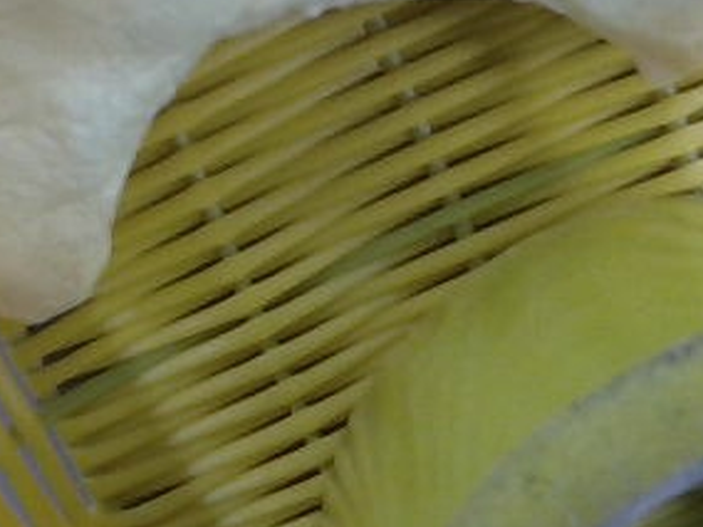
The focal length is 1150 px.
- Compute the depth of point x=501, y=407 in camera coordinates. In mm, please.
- 135 millimeters.
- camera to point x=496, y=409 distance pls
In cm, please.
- 13.5 centimeters.
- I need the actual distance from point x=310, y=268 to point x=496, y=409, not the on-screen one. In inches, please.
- 1.8 inches.
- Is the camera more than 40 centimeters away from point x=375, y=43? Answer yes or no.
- No.
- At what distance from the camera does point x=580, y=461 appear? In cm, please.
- 12.4 centimeters.
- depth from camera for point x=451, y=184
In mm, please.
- 168 millimeters.
